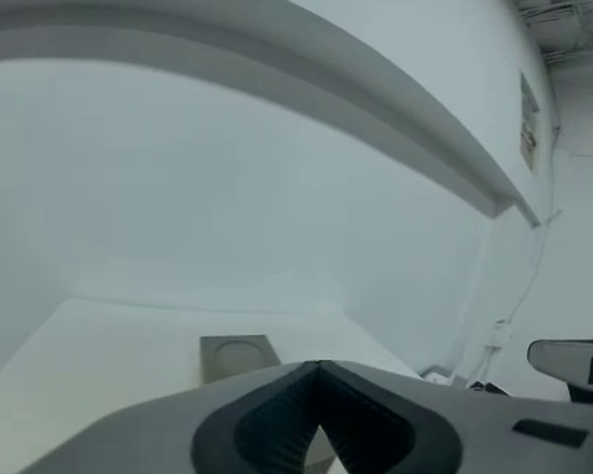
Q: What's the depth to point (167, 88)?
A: 17.1 inches
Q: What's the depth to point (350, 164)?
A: 25.1 inches
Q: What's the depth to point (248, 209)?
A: 21.8 inches
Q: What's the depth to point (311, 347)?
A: 18.8 inches
